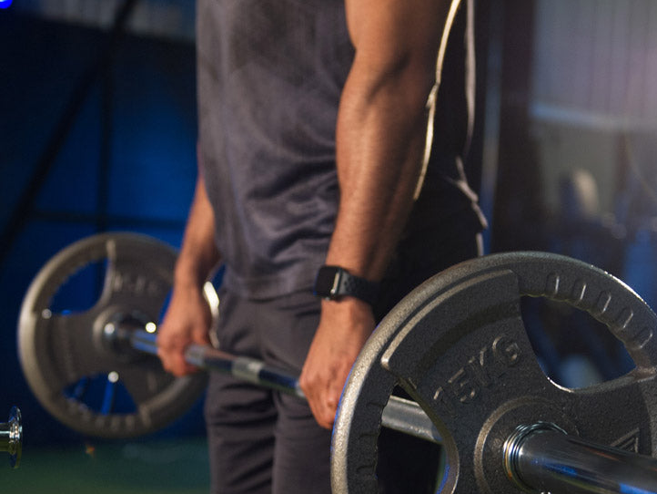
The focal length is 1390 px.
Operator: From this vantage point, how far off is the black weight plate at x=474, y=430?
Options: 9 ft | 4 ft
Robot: 4 ft
